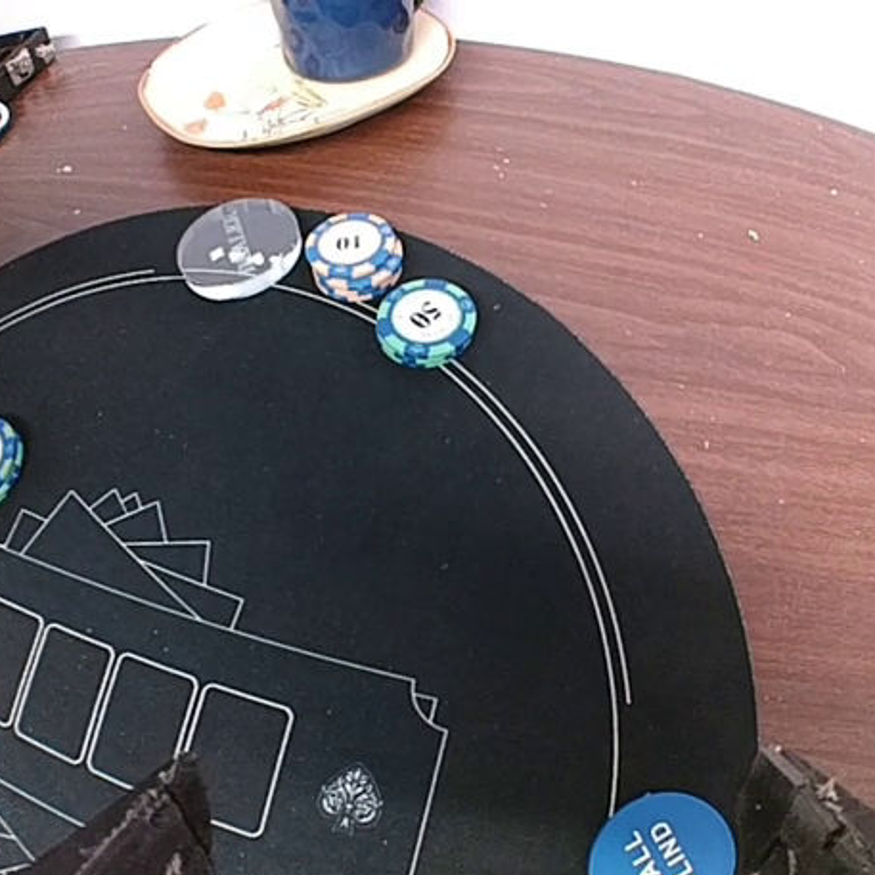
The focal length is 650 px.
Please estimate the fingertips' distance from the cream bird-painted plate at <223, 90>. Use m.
roughly 0.416 meters

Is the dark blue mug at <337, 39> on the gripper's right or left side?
left

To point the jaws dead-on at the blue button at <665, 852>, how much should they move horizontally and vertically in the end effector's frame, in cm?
right by 5.9 centimeters, down by 9.7 centimeters

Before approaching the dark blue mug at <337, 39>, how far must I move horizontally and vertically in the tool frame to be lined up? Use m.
left by 0.080 meters, up by 0.178 meters

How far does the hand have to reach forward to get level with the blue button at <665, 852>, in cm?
roughly 4.5 centimeters

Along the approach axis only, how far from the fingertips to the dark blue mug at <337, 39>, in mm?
roughly 318 millimeters

